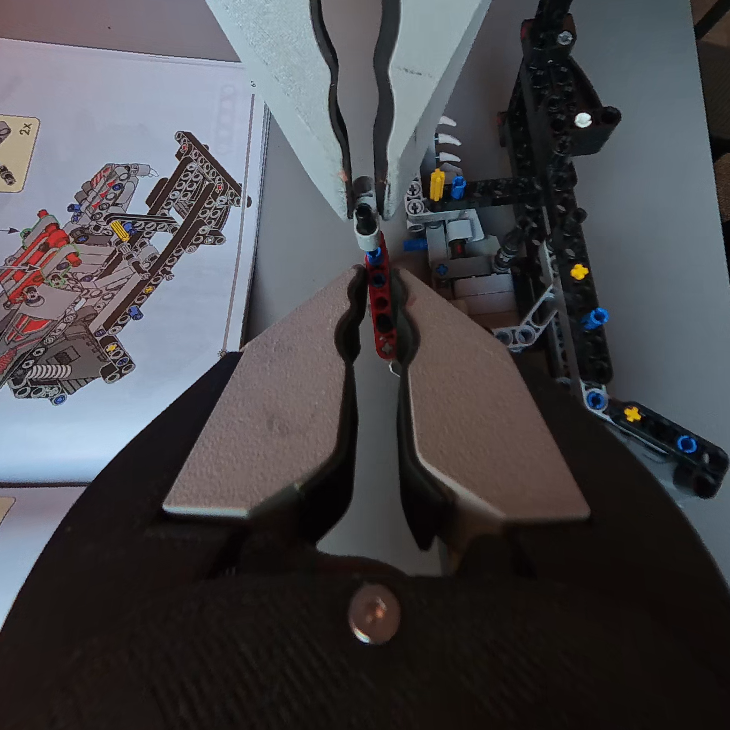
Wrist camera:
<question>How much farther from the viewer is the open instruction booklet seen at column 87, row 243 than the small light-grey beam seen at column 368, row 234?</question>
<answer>51 millimetres.</answer>
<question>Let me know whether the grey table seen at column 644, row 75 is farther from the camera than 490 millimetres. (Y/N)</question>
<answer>N.</answer>
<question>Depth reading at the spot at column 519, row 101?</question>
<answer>157 millimetres.</answer>
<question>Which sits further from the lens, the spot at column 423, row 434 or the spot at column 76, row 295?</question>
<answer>The spot at column 76, row 295.</answer>
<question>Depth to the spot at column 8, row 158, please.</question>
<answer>180 millimetres.</answer>
